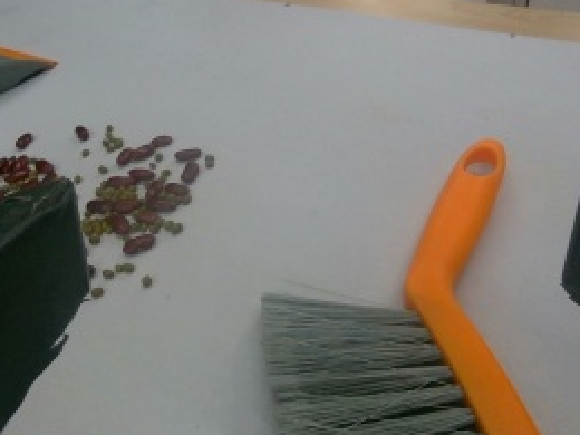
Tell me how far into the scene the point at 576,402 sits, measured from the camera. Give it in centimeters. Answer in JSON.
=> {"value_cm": 17}
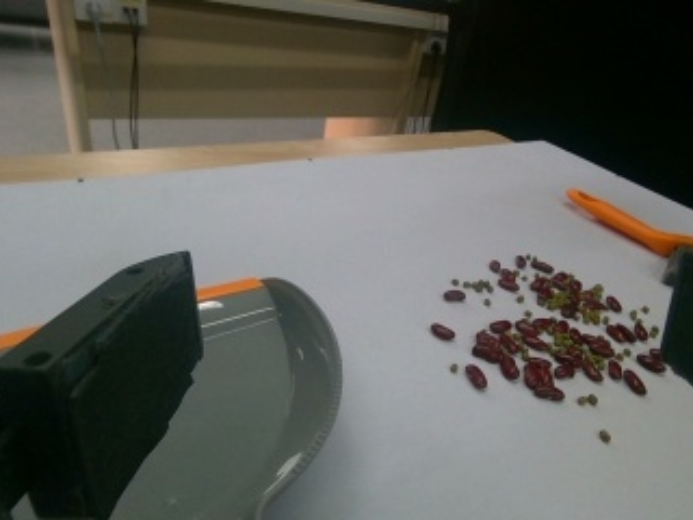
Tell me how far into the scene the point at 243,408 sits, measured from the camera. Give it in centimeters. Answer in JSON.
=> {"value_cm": 21}
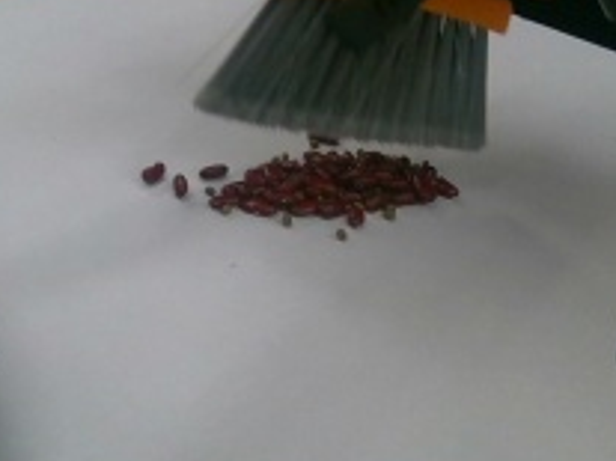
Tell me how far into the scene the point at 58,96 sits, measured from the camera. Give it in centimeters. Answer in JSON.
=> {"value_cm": 34}
